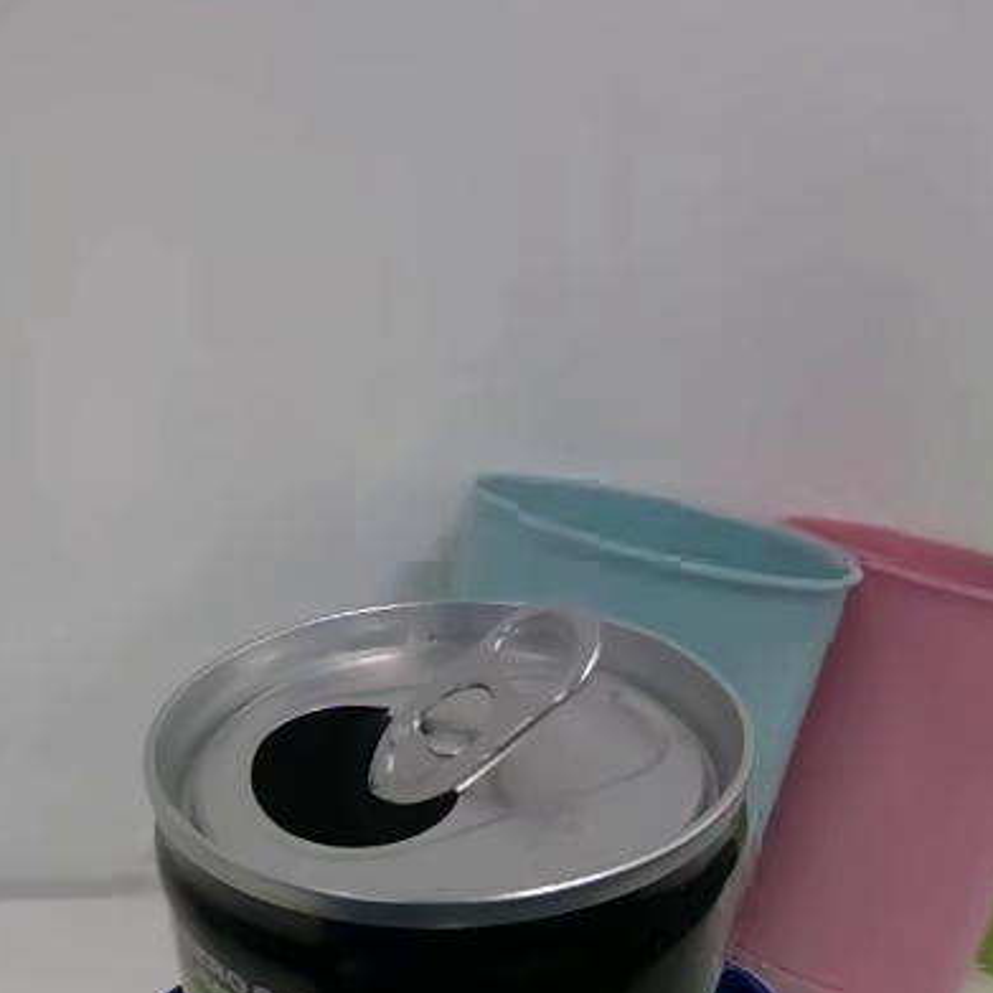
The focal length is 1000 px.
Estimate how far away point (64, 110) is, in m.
0.366
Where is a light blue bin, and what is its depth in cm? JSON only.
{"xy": [768, 610], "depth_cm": 35.3}
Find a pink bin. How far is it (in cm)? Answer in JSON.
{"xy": [935, 725], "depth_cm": 43.3}
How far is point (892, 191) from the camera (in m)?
0.492
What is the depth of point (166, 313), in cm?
40.1
